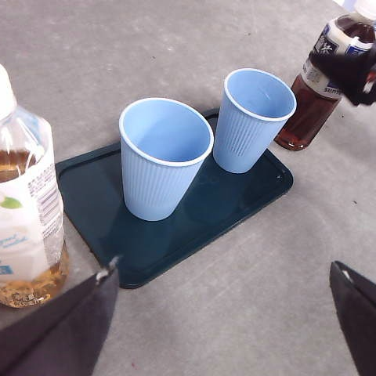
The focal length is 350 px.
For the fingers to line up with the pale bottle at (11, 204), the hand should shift 5 inches left.
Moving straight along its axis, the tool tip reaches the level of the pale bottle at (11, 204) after 3 inches.
